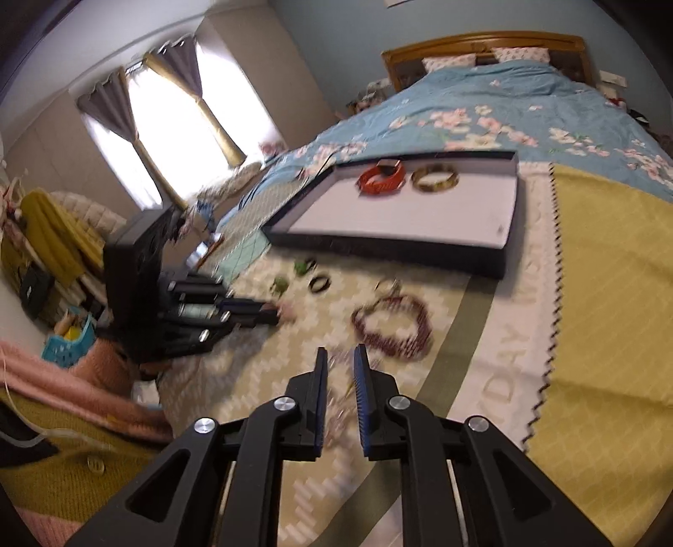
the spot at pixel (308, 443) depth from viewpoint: 7 centimeters
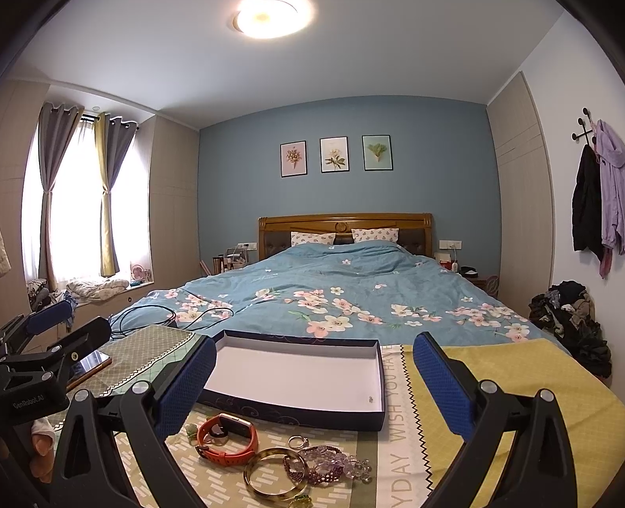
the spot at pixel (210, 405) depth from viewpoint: 25 centimeters
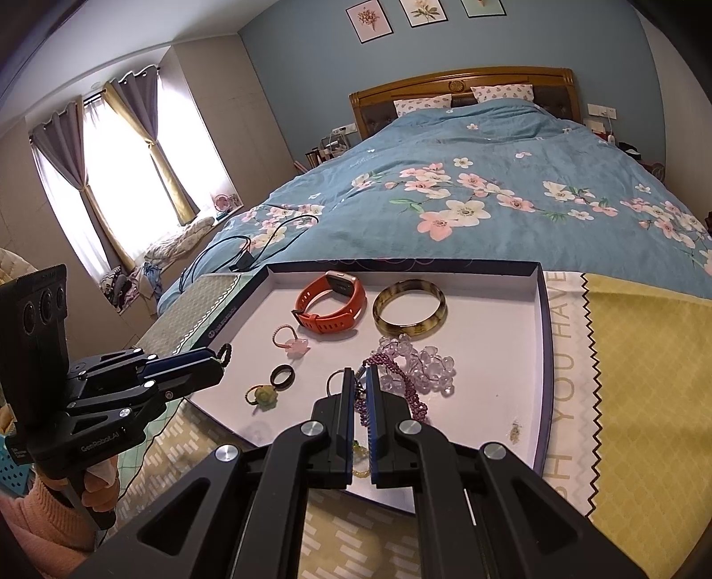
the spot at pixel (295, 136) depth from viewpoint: 239 centimeters
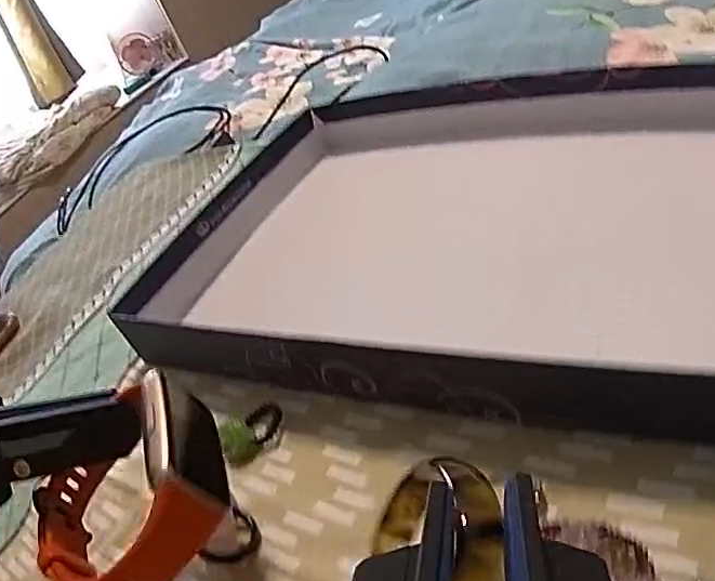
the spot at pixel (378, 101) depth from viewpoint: 38 centimeters
